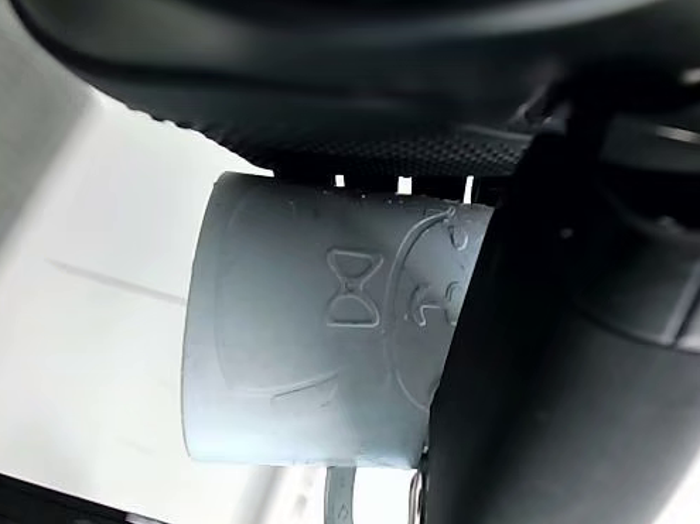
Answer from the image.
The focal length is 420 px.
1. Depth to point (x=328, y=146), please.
72 mm.
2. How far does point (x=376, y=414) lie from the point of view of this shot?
77 mm.
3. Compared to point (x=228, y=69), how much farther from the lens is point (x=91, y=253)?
874 mm.
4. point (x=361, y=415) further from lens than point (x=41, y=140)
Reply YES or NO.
NO.
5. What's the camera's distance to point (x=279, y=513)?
727 mm.
